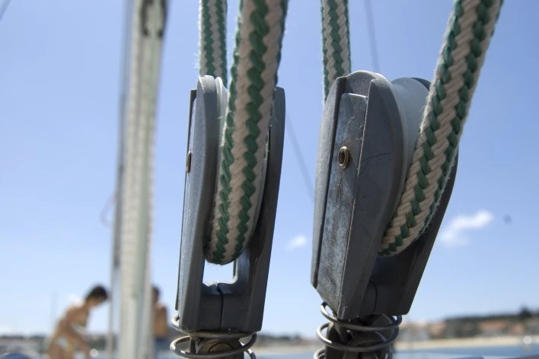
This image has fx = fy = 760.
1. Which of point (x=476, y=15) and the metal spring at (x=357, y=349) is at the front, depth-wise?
In the depth comparison of point (x=476, y=15) and the metal spring at (x=357, y=349), the closer one is point (x=476, y=15).
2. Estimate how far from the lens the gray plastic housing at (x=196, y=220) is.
Looking through the camera, the gray plastic housing at (x=196, y=220) is about 243 millimeters away.
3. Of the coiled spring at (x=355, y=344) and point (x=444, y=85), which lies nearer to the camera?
When the coiled spring at (x=355, y=344) and point (x=444, y=85) are compared by distance to the camera, the closer is point (x=444, y=85).
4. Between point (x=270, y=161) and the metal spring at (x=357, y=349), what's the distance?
The vector from point (x=270, y=161) to the metal spring at (x=357, y=349) has a length of 72 millimeters.
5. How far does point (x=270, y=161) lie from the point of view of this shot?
The estimated depth of point (x=270, y=161) from the camera is 248 millimeters.
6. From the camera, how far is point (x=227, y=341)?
From where the picture was taken, point (x=227, y=341) is about 256 millimeters away.
